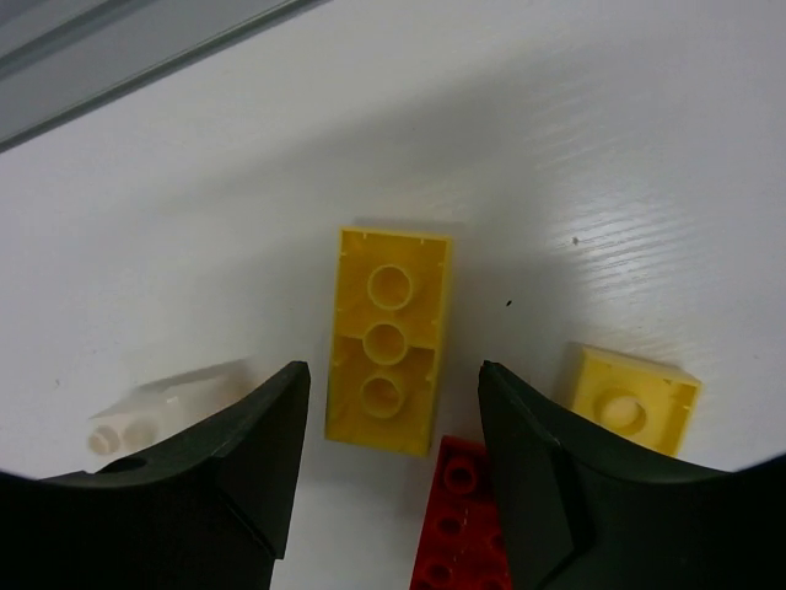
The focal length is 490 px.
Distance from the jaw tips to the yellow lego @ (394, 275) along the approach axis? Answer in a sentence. For the fingertips to be even with the yellow lego @ (394, 275), the arm must advance 0.013 metres.
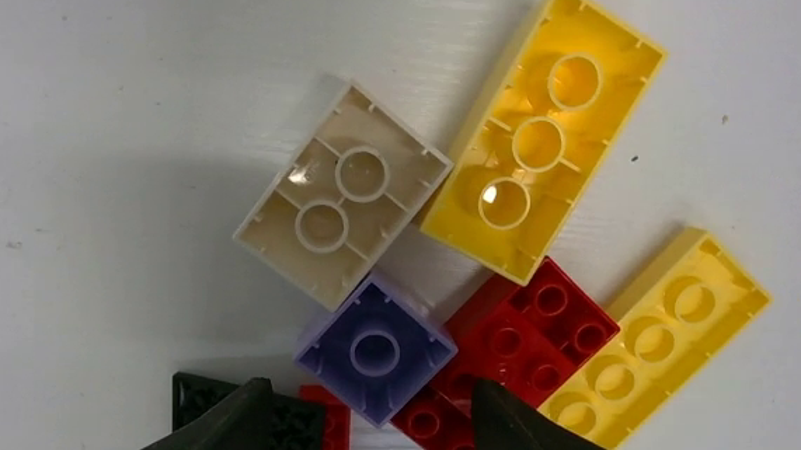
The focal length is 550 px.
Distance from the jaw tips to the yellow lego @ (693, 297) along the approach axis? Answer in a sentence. For the fingertips to be even with the yellow lego @ (693, 297), the arm must advance 0.027 metres.
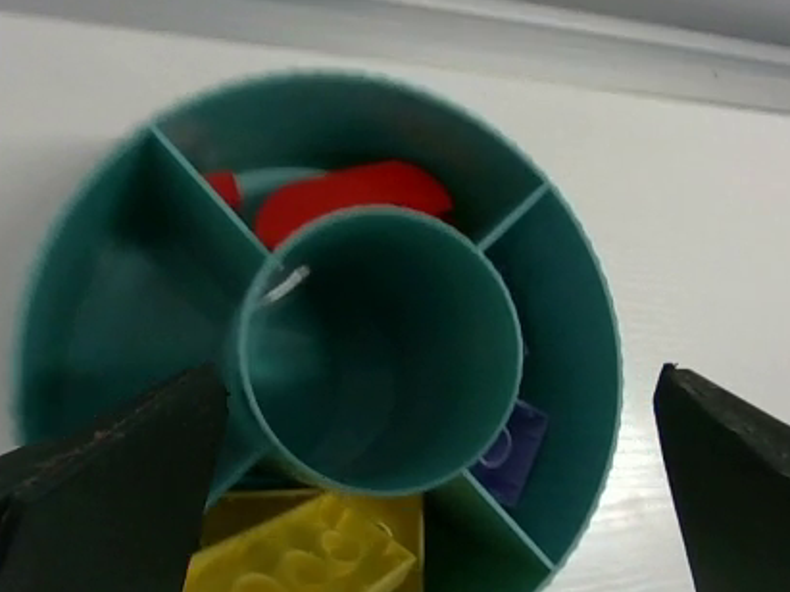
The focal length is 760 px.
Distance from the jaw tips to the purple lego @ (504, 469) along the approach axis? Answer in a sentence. For the fingertips to be even with the purple lego @ (504, 469), the arm must advance 0.026 metres.
